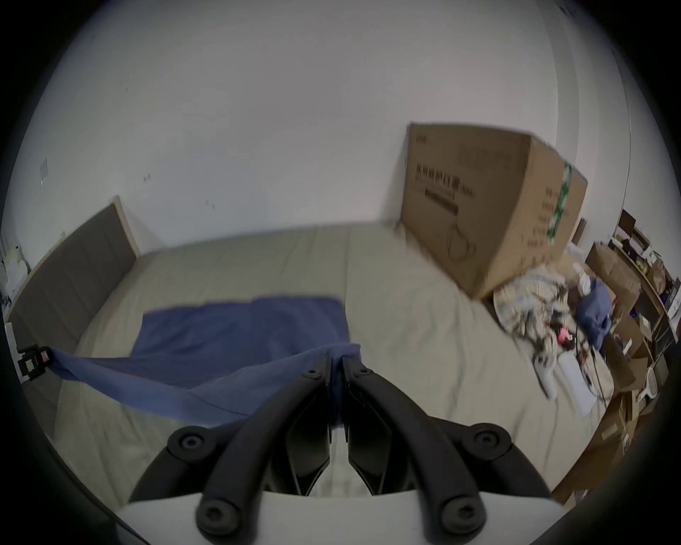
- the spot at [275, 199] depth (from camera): 82.7 cm
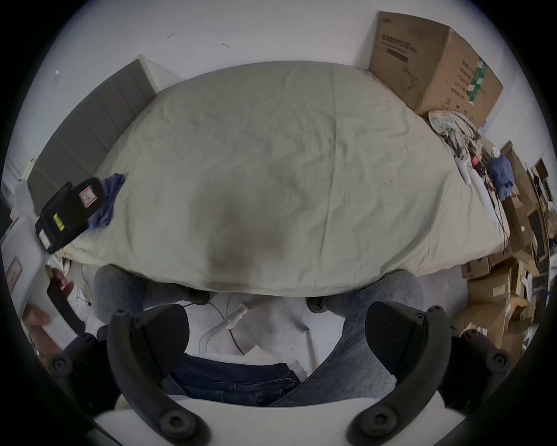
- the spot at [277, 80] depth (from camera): 51.5 cm
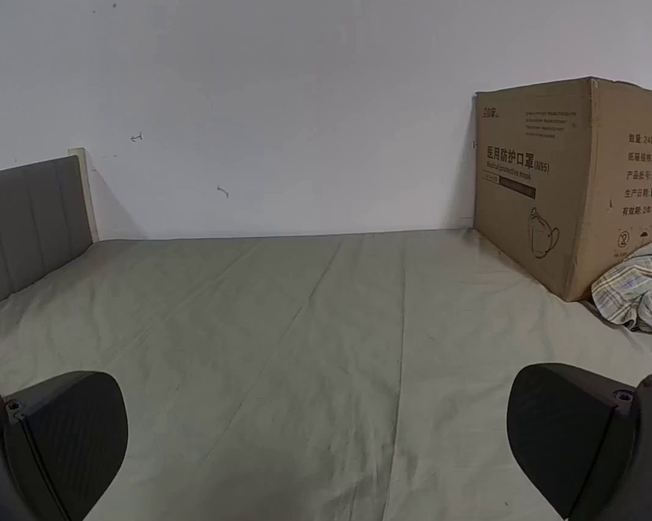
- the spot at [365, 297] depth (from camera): 77.8 cm
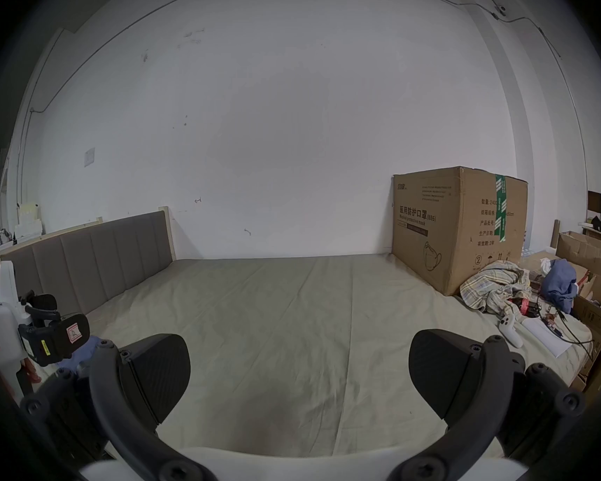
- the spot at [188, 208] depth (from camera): 119.1 cm
